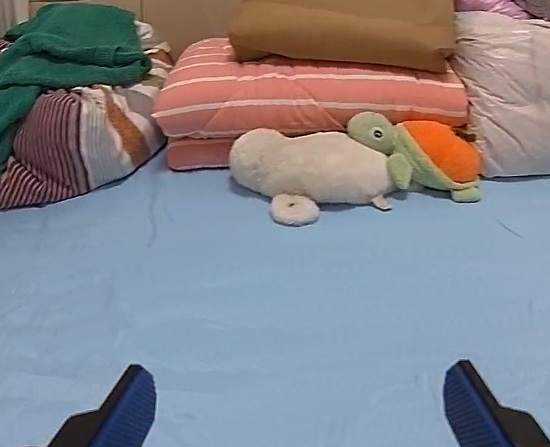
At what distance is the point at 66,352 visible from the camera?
1.774 ft

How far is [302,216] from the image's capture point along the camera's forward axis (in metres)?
0.712

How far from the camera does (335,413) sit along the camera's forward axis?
43.6 cm

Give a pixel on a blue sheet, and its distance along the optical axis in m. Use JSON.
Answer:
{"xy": [296, 304], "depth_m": 0.575}

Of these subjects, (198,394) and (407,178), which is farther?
(407,178)

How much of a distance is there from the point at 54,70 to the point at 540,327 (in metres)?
1.011

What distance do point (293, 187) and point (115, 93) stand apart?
0.475 meters

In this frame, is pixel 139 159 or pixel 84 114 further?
pixel 139 159

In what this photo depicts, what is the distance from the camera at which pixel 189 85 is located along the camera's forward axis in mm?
820

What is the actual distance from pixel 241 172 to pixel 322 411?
0.457 m

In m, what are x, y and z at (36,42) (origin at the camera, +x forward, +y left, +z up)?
(0.852, 0.543, 0.417)

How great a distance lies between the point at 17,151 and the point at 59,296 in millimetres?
402

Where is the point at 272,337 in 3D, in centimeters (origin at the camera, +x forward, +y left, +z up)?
(53.2, 0.3, -13.9)

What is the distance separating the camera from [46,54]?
0.861 metres

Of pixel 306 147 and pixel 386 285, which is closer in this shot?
pixel 386 285

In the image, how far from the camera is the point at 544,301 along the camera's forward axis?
1.719ft

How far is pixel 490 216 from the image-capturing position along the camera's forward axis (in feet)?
2.266

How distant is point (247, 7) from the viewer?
0.813m
